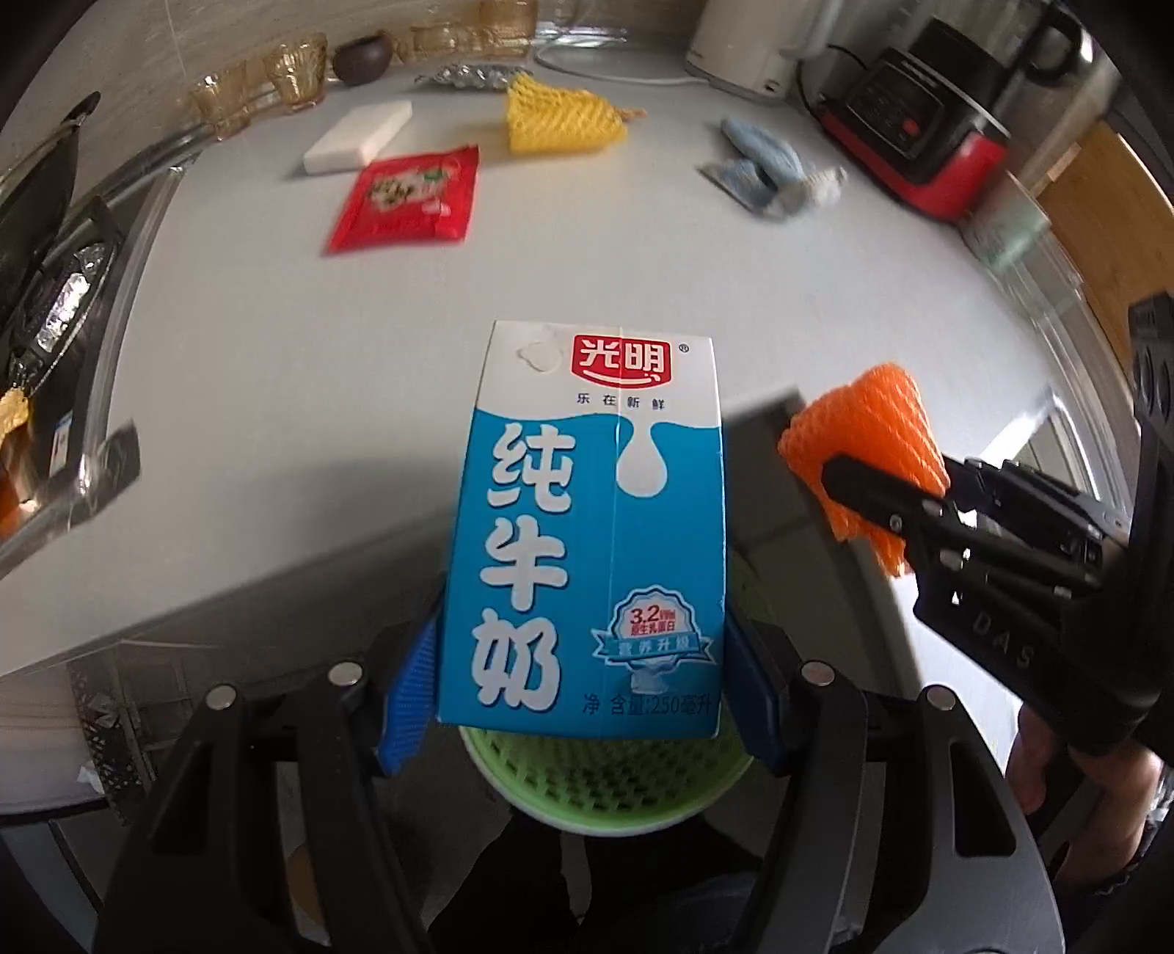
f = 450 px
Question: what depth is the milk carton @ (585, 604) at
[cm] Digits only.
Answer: 9.4

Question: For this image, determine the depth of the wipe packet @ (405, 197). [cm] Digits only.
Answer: 24.3

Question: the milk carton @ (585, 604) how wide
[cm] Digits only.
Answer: 6.1

